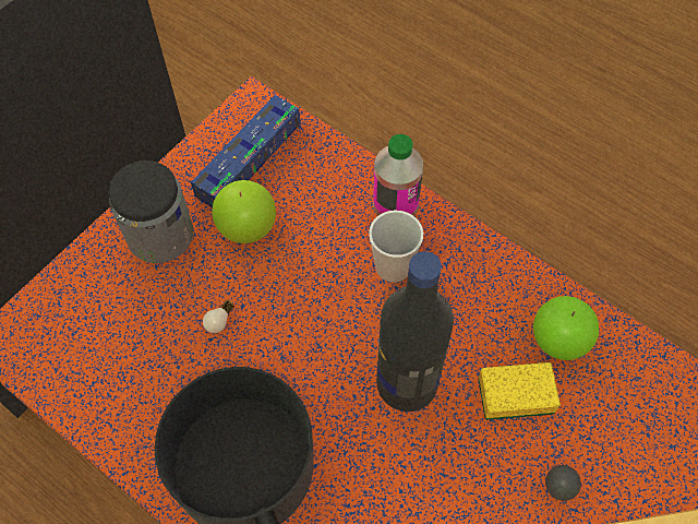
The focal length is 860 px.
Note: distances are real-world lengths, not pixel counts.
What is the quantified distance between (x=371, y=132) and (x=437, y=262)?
1.327 m

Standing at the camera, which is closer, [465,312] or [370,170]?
[465,312]

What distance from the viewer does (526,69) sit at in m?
2.179

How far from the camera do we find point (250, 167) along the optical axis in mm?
1185

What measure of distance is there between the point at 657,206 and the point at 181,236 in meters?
1.273

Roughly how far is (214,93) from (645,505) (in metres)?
1.513

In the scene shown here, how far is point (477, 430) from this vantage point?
40.52 inches

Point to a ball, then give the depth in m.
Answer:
(563,483), 0.960 m

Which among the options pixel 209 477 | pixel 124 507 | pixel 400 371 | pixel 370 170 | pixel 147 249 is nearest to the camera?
pixel 400 371

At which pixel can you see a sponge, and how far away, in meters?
(518,391), 1.019 meters

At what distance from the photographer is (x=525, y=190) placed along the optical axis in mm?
2004

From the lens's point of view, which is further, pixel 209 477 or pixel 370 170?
pixel 370 170

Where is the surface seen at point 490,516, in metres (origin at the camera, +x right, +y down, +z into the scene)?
(0.161, 0.290, 0.981)

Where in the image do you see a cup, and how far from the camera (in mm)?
(395,240), 1123 mm

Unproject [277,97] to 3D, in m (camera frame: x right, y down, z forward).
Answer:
(-0.102, -0.233, 1.225)

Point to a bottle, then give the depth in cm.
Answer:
(413,337), 86.6 cm

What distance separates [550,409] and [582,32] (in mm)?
1487

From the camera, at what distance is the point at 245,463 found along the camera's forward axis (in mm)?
1007

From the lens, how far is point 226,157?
1.176m

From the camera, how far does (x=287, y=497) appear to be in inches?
35.39

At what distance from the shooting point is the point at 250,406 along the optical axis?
104.1cm
